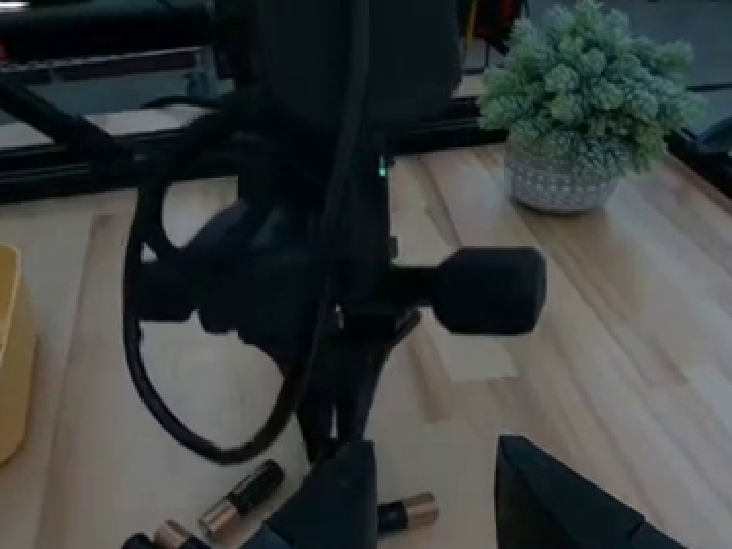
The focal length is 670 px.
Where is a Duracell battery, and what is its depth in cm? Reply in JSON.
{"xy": [222, 517], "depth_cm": 32.8}
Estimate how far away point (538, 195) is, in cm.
52.3
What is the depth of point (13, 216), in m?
0.563
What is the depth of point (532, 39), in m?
0.482
